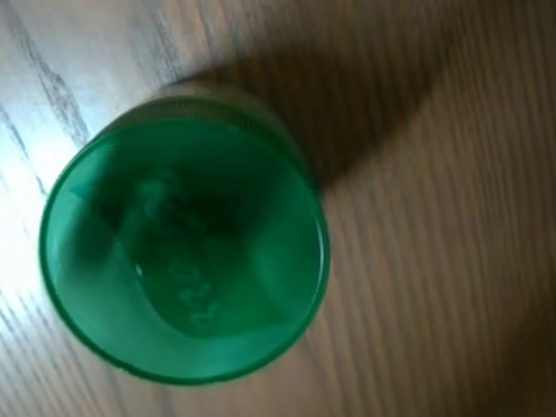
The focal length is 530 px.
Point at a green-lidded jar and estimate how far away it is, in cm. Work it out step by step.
Position in the image: (185, 234)
Edges: (109, 126), (267, 364)
Size in pixels = sqrt((267 - 109)**2 + (364 - 126)**2) = 286 px
True size ~ 6.6 cm
Distance = focal length * true size / size in pixels = 530 * 6.6 / 286 = 12.2 cm
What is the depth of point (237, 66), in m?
0.186
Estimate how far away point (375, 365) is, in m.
0.218
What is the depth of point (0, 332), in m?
0.221
